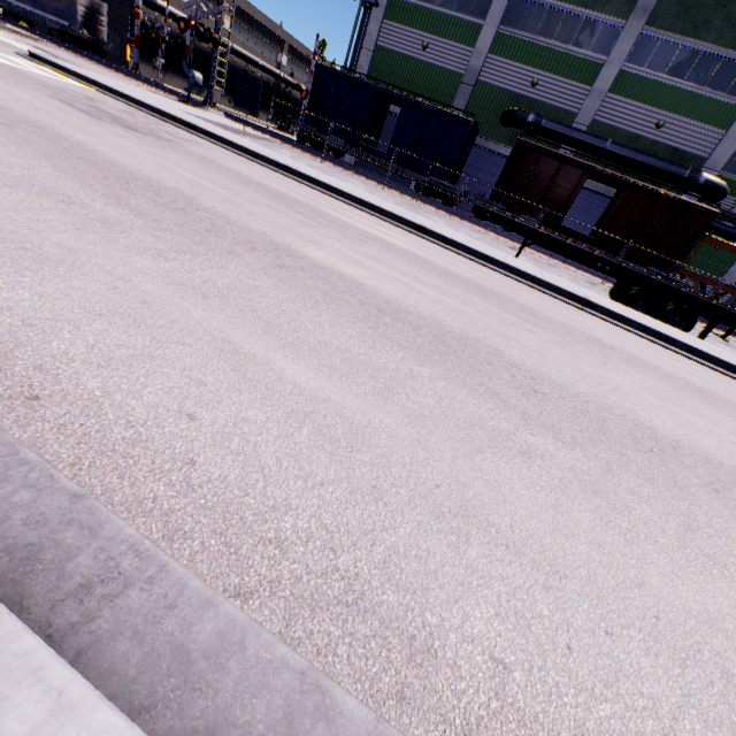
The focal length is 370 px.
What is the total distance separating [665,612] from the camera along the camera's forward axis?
196 cm

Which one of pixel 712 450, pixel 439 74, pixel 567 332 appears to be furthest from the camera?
pixel 439 74

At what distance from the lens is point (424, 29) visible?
25344 millimetres

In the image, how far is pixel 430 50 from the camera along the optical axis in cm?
2561

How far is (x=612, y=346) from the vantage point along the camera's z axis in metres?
7.28

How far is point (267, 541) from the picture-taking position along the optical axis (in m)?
1.53

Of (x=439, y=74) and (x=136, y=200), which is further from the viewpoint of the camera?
(x=439, y=74)

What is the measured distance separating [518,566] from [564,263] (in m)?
20.8

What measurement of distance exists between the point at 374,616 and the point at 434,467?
101 centimetres

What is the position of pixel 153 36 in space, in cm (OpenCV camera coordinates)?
(-1954, -3023, 3353)

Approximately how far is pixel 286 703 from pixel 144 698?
382 mm

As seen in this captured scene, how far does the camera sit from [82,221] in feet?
11.6

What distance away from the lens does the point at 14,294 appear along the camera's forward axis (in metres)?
2.28

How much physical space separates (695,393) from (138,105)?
18.6m

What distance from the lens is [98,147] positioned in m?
6.25

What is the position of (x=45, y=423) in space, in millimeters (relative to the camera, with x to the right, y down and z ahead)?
(-1424, 246, 1624)

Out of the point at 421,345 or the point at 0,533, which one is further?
the point at 421,345

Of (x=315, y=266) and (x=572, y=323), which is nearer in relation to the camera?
(x=315, y=266)

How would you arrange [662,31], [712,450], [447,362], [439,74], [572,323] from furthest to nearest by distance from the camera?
[439,74], [662,31], [572,323], [712,450], [447,362]

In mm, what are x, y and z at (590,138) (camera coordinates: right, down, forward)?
(13738, -14164, 22719)

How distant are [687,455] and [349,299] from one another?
13.2 ft

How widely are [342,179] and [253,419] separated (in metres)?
19.7

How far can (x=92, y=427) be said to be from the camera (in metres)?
1.69
